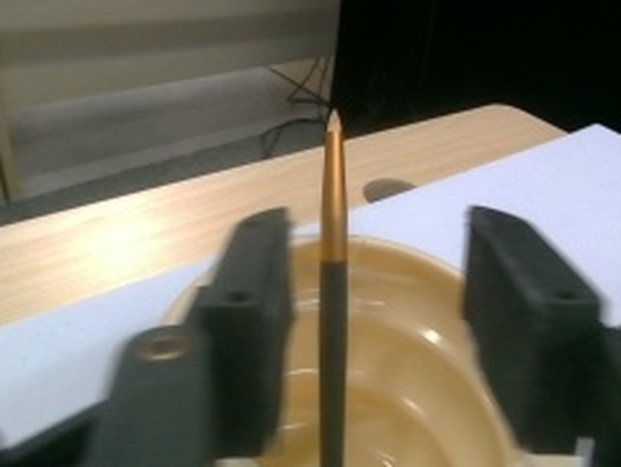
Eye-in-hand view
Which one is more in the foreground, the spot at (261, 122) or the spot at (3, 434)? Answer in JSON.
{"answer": "spot at (3, 434)"}
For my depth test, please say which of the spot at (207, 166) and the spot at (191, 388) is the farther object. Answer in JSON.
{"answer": "spot at (207, 166)"}
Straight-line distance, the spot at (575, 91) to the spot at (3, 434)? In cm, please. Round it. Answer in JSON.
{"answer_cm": 123}
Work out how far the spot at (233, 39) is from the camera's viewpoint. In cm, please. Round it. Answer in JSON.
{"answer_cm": 154}
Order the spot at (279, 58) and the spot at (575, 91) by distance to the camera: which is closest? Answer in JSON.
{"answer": "spot at (575, 91)"}
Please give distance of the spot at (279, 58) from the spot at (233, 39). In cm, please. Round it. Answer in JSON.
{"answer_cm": 19}
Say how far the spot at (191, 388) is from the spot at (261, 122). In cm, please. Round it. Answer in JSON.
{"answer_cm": 190}
